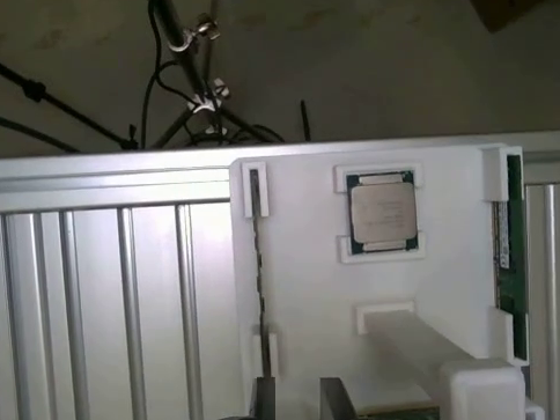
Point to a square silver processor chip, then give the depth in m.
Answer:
(382, 213), 0.300 m

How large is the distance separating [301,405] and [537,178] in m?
0.23

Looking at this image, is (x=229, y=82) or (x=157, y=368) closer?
(x=157, y=368)

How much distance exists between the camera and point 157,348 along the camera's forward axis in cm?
31.1

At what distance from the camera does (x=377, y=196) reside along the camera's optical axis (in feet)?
0.98

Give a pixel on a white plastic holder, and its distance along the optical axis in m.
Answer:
(301, 264), 0.308 m

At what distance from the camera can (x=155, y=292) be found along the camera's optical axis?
31.1 cm

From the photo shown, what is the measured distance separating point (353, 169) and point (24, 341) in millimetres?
252

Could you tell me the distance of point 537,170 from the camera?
328 mm

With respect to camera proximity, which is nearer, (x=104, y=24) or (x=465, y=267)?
(x=465, y=267)

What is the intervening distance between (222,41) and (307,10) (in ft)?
0.75

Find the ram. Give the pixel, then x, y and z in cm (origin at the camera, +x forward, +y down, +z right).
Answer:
(511, 269), at (30.2, 3.9, 15.3)

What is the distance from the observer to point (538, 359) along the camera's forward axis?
1.089ft

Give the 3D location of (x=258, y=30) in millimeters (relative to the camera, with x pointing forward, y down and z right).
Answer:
(1161, -454, -55)

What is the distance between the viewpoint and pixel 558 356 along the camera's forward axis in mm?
333

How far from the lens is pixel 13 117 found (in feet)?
3.63

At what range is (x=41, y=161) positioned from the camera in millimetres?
302

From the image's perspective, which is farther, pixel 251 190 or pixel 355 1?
pixel 355 1

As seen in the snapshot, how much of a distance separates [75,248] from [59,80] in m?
0.97

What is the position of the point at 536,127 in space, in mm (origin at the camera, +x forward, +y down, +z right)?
(1212, -215, 671)
